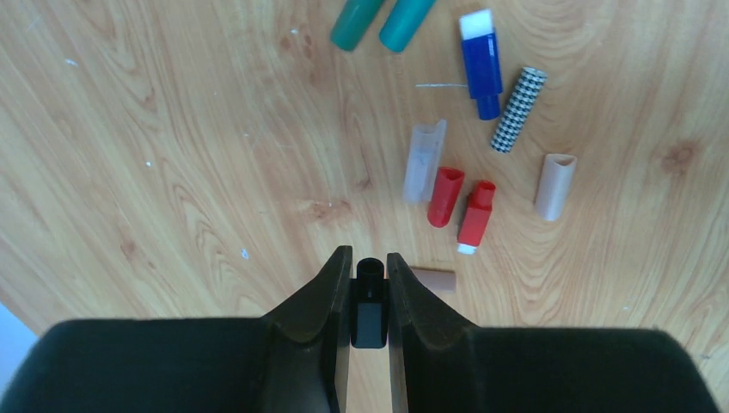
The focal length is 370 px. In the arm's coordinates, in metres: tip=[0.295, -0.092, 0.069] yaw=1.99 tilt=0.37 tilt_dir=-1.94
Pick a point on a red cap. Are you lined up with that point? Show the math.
Red cap: at (449, 178)
Going straight down, the gripper lands at: (400, 183)
Error right in the picture ≈ 0.025 m
Error up in the picture ≈ 0.011 m
Picture right, in the arm's axes = (cos(yaw), sin(yaw)) = (cos(1.99), sin(1.99)) = (-0.407, 0.913)
Picture up, in the arm's axes = (-sin(yaw), cos(yaw)) = (-0.913, -0.407)
Move = error right * picture right + error up * picture up = 0.025 * (-0.407, 0.913) + 0.011 * (-0.913, -0.407) = (-0.020, 0.018) m
Target = tip + move = (0.295, -0.092) + (-0.020, 0.018) = (0.275, -0.074) m
Distance to move = sqrt((-0.020)^2 + 0.018^2) = 0.027 m
Lined up (within 0.02 m)? 0.027 >= 0.02, so no
